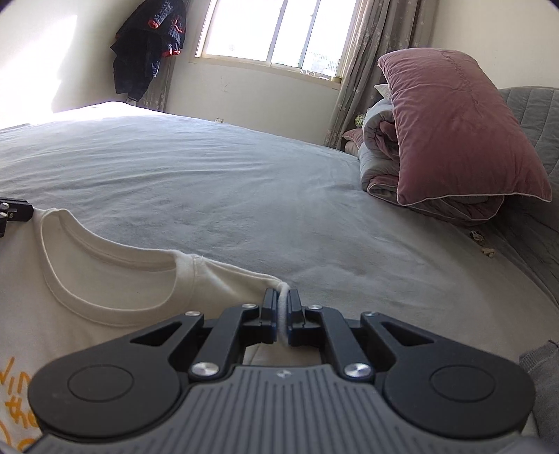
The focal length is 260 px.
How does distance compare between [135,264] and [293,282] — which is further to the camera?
[293,282]

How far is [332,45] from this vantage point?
1.93 m

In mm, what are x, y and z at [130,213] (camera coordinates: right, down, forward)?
(-211, -25, 318)

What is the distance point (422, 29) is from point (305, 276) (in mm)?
2522

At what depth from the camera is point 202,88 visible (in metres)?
2.09

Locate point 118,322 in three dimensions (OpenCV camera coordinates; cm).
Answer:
(-10.3, 5.7, 13.3)

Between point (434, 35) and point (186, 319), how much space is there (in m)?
2.67

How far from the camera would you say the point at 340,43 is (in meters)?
1.91

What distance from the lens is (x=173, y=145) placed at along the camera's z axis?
67.6cm

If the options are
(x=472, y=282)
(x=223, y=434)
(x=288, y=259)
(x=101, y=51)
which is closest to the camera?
(x=223, y=434)

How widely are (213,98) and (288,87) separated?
0.70 metres

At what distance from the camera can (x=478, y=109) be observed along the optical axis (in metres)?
0.43

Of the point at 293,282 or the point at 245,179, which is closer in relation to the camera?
the point at 293,282

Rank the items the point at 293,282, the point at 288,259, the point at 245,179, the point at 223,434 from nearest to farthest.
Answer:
1. the point at 223,434
2. the point at 293,282
3. the point at 288,259
4. the point at 245,179

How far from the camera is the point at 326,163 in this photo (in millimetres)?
916

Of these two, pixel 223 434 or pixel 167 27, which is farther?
pixel 167 27

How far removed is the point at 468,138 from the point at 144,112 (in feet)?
4.55

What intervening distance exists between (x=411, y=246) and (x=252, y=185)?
1.104ft

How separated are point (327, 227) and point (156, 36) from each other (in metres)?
2.29

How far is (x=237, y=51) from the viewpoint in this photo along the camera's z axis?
2.00m

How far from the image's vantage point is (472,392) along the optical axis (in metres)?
0.04

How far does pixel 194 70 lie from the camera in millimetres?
2006

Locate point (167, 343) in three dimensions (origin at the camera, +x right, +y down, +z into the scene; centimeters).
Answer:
(-3.3, 3.3, 6.5)
